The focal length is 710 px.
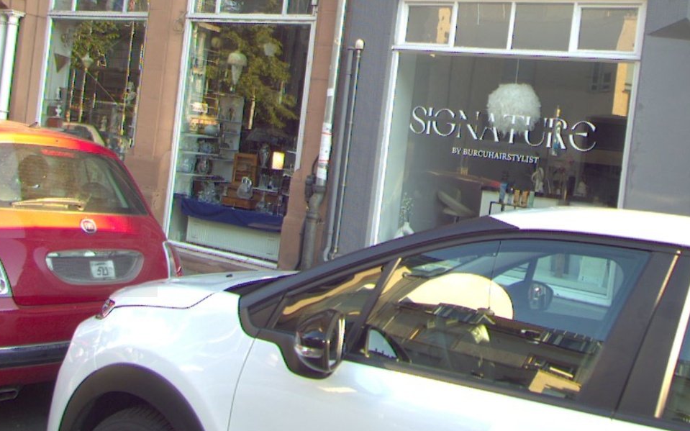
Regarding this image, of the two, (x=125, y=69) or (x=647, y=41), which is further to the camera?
(x=125, y=69)

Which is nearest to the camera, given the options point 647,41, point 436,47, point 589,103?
point 647,41

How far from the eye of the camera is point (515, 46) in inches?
246

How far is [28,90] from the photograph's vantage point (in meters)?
9.79

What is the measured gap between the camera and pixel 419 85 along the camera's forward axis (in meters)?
7.77

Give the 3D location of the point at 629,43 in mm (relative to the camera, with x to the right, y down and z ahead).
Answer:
(2403, -1391, 5727)

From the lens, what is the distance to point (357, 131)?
702cm

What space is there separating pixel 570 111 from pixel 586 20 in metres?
5.38

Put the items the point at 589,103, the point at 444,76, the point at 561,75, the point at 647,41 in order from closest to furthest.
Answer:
1. the point at 647,41
2. the point at 444,76
3. the point at 561,75
4. the point at 589,103

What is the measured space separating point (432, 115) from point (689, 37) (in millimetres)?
2356

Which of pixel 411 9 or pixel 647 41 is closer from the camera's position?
pixel 647 41

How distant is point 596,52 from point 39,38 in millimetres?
7398

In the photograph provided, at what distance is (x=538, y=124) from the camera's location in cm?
648

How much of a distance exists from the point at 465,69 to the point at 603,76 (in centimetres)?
203

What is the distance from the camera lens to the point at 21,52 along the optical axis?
381 inches

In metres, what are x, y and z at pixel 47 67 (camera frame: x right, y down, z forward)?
(-3.99, -1.93, 9.89)

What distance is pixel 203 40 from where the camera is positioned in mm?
8729

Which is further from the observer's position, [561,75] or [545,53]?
[561,75]

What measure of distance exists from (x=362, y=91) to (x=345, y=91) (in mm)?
176

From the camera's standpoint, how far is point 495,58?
20.8 ft

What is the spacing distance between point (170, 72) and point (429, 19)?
10.6ft

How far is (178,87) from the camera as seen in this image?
8545mm

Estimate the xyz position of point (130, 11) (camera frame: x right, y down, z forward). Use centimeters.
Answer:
(-271, -251, 921)
